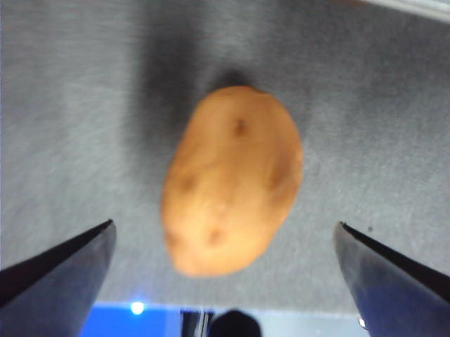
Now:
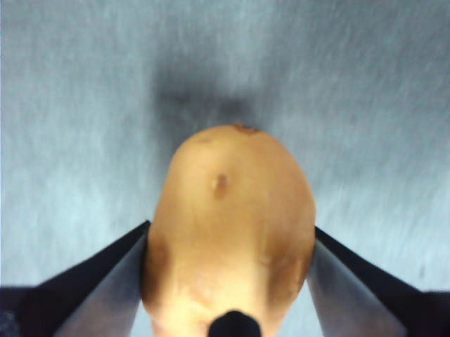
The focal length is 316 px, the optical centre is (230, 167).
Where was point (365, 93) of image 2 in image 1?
[340, 78]
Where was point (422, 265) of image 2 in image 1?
[371, 220]
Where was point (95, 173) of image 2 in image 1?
[114, 125]
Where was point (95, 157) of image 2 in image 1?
[116, 111]
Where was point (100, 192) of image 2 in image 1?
[116, 142]
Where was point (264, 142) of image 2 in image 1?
[270, 100]
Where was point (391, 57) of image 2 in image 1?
[360, 52]
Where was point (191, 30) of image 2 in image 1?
[210, 12]
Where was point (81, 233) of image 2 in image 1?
[95, 178]
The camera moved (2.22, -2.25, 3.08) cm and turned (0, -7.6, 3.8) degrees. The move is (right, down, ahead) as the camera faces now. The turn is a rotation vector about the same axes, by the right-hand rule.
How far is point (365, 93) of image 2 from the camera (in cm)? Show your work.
Match in image 1: (340, 78)
Lens distortion: small
Without the rotation = (340, 78) rotated by (0, 7.6, -3.8) degrees = (383, 64)
Parallax in y = 64 − 93 = -29 px
Pixels from centre = 64 − 167 = -103 px
Depth = (focal length × move down − pixels from centre × move ahead) / parallax = (316 × (-2.25) − (-103) × 3.08) / (-29) = (-711 − (-317.24)) / (-29) = -393.76 / (-29) = 13.6 cm
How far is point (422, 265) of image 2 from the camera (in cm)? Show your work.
Match in image 1: (371, 220)
Lens distortion: small
Without the rotation = (371, 220) rotated by (0, 7.6, -3.8) degrees = (428, 212)
Parallax in y = 212 − 265 = -53 px
Pixels from centre = 212 − 167 = 45 px
Depth = (focal length × move down − pixels from centre × move ahead) / parallax = (316 × (-2.25) − 45 × 3.08) / (-53) = (-711 − 138.6) / (-53) = -849.6 / (-53) = 16.0 cm
